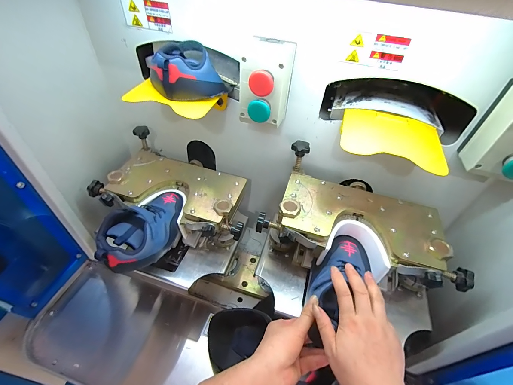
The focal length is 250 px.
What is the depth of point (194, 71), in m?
0.407
